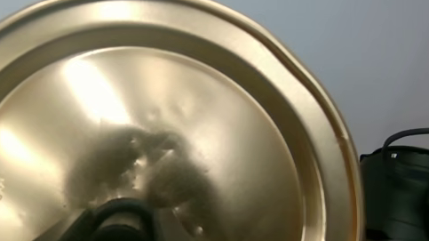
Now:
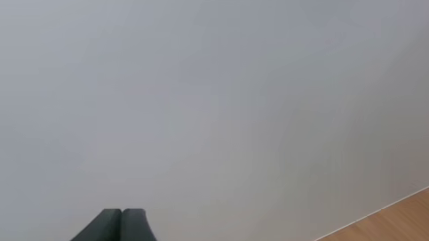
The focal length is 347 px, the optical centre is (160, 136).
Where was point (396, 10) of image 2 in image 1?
[402, 29]
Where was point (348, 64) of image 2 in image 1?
[372, 87]
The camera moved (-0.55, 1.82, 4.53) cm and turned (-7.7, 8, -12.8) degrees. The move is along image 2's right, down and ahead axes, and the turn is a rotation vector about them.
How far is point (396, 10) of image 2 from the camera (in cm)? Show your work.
Same point in image 1: (402, 29)
Lens distortion: too large to triangulate
Estimated depth ~ 37.1 cm
